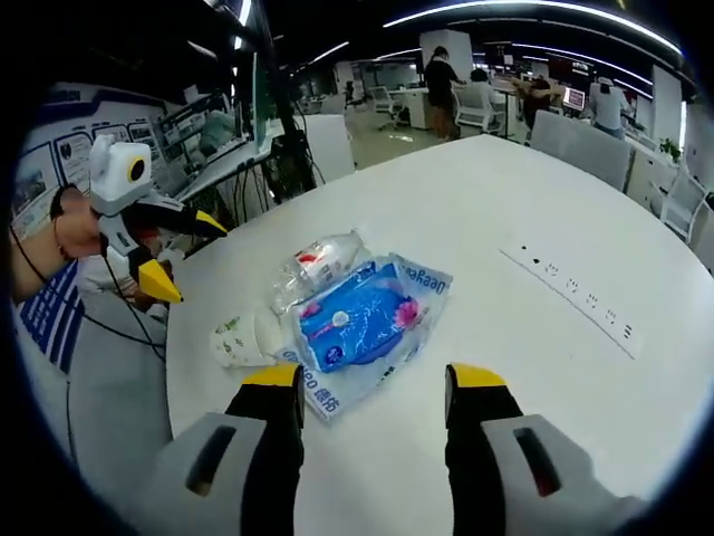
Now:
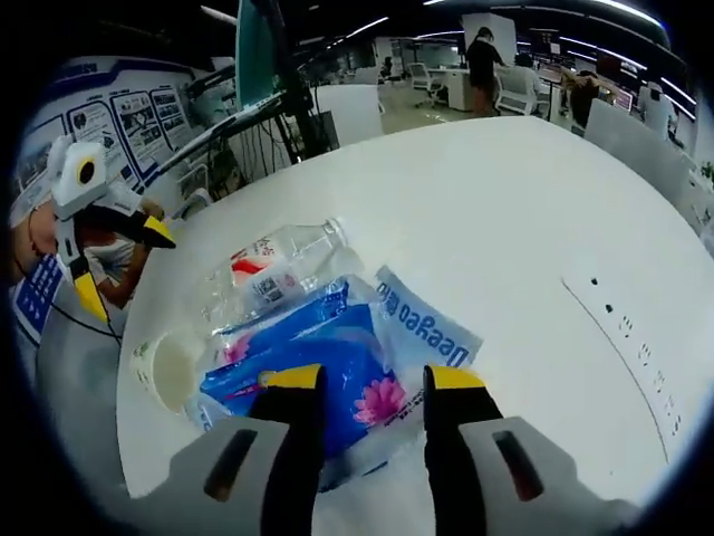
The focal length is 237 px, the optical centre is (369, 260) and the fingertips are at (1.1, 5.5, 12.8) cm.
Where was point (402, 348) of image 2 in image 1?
[410, 289]
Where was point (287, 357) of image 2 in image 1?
[348, 303]
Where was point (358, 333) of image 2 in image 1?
[387, 280]
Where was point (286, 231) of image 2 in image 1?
[329, 238]
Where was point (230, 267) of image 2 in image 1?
[297, 260]
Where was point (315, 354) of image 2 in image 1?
[363, 299]
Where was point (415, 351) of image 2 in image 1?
[417, 290]
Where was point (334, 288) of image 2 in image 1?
[364, 267]
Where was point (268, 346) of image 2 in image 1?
[333, 301]
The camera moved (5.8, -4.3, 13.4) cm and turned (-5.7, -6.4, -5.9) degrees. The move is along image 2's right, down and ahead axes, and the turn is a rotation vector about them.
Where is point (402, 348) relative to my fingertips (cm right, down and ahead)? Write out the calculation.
In image 1: (410, 289)
Lens distortion: small
Corrected for the turn = (410, 289) rotated by (5.7, 6.4, 5.9) degrees = (435, 271)
Disparity in y = 271 − 348 = -77 px
Pixels from centre = 271 − 260 = 11 px
Depth = (focal length × move down − pixels from centre × move ahead) ÷ disparity = (237 × (-4.3) − 11 × 13.4) ÷ (-77) = (-1019.1 − 147.4) ÷ (-77) = -1166.5 ÷ (-77) = 15.1 cm
Right of the camera ≈ 2.2 cm
Down from the camera ≈ 5.9 cm
Offset = (right, down, depth) − fingertips = (2.2, 5.9, 15.1) − (1.1, 5.5, 12.8) = (1.1, 0.4, 2.3) cm
Between the fingers? no
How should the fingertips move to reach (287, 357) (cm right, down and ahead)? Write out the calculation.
In image 1: (348, 303)
Lens distortion: too large to triangulate
Estimated depth ≈ 13.5 cm
Right of the camera ≈ -5.2 cm
Down from the camera ≈ 6.2 cm
Offset = (right, down, depth) − fingertips = (-5.2, 6.2, 13.5) − (1.1, 5.5, 12.8) = (-6.3, 0.7, 0.7) cm
Between the fingers? no
